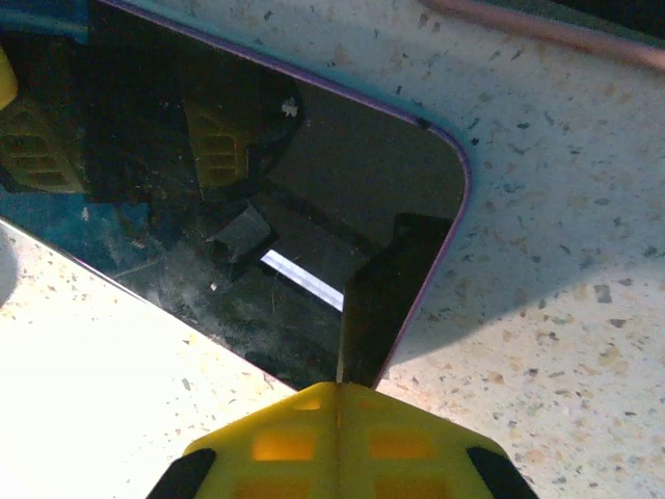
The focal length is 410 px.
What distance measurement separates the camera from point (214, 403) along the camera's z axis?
0.441 feet

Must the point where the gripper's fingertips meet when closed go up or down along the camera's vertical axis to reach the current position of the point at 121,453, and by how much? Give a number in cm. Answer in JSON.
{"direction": "down", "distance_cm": 4.3}

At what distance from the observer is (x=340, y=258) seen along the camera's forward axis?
0.337 ft

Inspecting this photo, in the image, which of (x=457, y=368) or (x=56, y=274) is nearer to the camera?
(x=457, y=368)

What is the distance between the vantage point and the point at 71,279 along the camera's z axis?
0.138 meters

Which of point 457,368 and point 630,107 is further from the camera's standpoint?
point 457,368

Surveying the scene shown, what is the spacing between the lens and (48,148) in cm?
11.4

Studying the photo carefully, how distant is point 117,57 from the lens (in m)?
0.102

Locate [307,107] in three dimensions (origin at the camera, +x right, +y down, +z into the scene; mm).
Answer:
(-6, -34, 94)

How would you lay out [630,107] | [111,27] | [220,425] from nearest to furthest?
1. [630,107]
2. [111,27]
3. [220,425]

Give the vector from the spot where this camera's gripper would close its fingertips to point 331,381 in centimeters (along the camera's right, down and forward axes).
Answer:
(-0.2, 0.1, 2.0)

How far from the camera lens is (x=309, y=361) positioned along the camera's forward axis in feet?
0.375

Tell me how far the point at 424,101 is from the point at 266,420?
0.074 metres

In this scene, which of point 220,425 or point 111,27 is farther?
point 220,425

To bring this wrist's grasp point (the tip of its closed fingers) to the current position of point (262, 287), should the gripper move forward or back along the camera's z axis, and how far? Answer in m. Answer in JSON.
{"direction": "forward", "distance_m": 0.019}

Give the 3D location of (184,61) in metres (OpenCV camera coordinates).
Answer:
(-0.036, -0.047, 0.098)

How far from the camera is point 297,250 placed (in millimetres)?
106

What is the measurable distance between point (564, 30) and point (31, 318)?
0.184 meters

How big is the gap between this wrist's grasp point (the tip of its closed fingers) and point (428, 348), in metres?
0.029

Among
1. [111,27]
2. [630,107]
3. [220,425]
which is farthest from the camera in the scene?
[220,425]

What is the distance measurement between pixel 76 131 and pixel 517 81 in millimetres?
113

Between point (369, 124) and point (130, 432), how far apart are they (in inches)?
5.57

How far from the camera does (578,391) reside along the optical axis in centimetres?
9.9

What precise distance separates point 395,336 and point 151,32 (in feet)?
0.316

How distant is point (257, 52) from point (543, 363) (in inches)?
4.05

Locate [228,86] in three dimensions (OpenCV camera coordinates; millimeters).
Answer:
(-25, -40, 97)

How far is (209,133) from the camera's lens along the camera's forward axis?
102 millimetres
